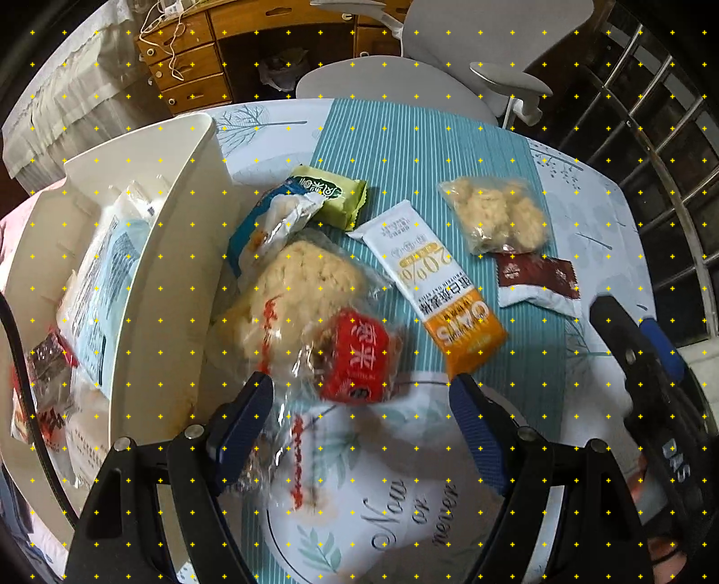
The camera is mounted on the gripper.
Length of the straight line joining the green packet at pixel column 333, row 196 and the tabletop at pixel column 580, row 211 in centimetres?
Estimated: 26.7 centimeters.
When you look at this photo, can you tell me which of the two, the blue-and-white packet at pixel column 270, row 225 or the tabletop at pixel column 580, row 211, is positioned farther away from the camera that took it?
The tabletop is the farther one.
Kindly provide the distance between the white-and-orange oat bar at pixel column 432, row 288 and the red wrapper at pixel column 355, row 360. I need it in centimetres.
About 7.1 centimeters, straight-line.
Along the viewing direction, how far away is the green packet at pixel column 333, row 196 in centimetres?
Maybe 18.6 centimeters.
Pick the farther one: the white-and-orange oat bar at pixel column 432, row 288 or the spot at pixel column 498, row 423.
I'd go with the white-and-orange oat bar at pixel column 432, row 288.
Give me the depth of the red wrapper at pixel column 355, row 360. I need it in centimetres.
It's 12.9 centimeters away.
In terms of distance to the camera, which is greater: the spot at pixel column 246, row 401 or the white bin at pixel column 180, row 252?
The white bin at pixel column 180, row 252 is further away.
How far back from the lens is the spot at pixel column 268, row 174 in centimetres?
Its depth is about 21.2 centimeters.
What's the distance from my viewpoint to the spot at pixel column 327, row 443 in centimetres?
About 15.7 centimeters from the camera.
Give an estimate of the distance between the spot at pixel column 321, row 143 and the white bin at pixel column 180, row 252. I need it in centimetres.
Close to 17.0 centimeters.
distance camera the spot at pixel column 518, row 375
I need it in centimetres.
About 17.2 centimeters from the camera.
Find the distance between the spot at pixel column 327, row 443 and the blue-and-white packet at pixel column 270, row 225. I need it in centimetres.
That's roughly 14.0 centimeters.
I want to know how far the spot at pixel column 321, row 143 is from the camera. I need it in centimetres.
Depth: 22.4 centimeters.
